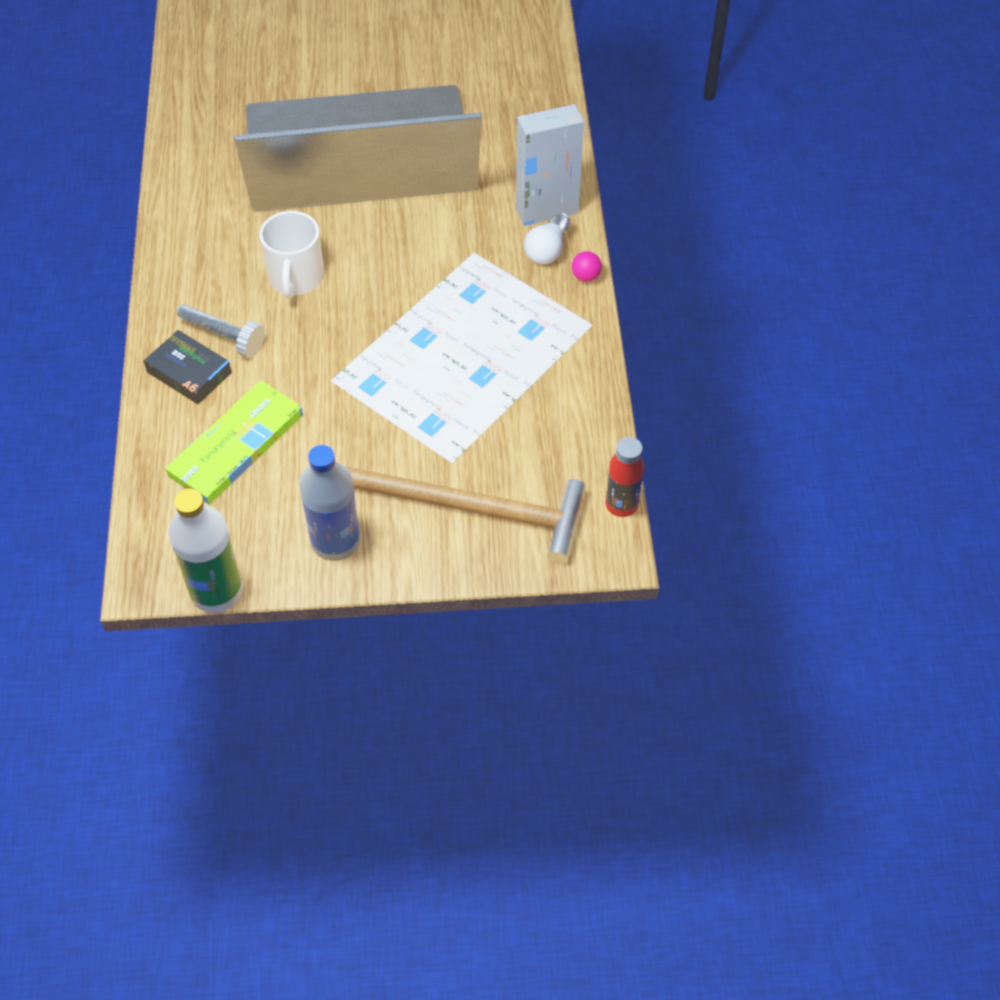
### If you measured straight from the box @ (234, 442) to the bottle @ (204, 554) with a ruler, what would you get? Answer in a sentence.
In the real scene, the box @ (234, 442) and the bottle @ (204, 554) are separated by 0.26 m, point to point.

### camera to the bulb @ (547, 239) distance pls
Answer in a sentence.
The bulb @ (547, 239) is at a depth of 2.03 m.

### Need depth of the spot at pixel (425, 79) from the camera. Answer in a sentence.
In camera coordinates, the spot at pixel (425, 79) has a depth of 2.28 m.

